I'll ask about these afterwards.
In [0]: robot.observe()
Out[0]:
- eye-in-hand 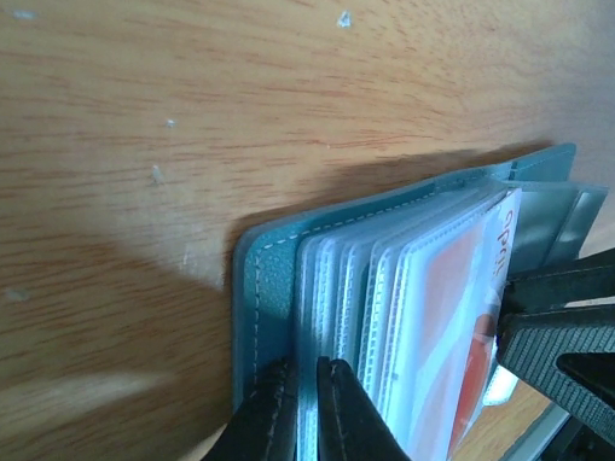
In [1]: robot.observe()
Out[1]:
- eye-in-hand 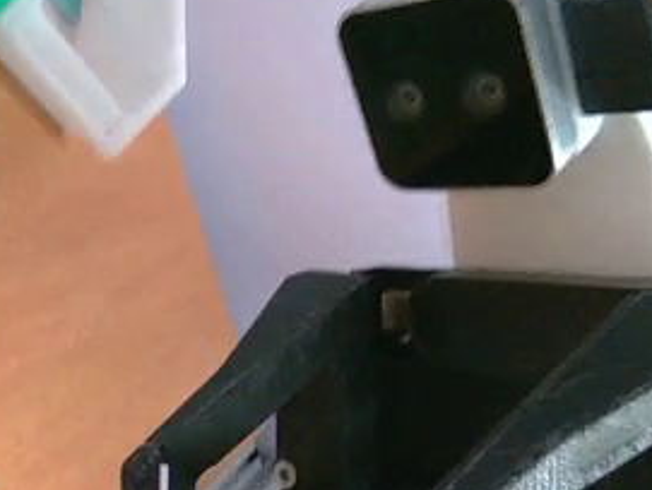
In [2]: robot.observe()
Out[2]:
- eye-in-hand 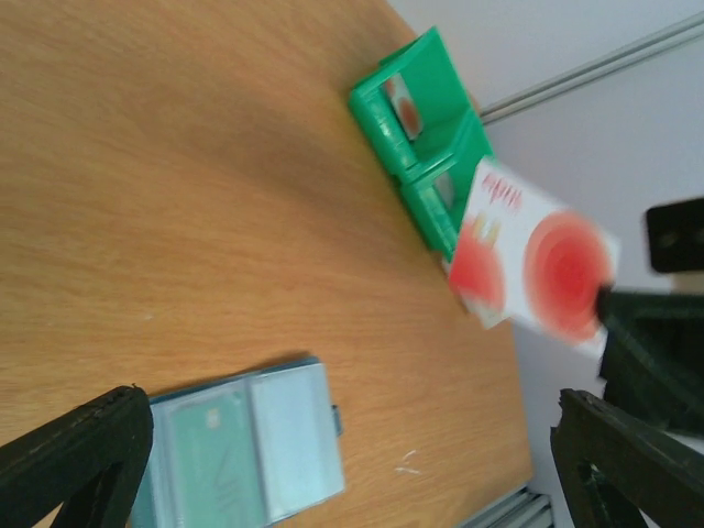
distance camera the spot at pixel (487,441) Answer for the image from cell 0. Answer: roughly 0.241 m
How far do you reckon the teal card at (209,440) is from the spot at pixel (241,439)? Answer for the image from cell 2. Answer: roughly 0.025 m
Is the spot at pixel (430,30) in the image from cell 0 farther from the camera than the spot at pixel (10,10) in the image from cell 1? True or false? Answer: false
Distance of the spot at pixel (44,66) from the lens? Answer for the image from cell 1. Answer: roughly 0.490 m
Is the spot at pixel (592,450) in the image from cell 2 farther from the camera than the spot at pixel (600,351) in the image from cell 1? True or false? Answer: false
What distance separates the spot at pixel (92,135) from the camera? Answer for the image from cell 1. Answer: roughly 0.535 m
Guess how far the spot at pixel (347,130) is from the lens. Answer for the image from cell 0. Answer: roughly 0.093 m
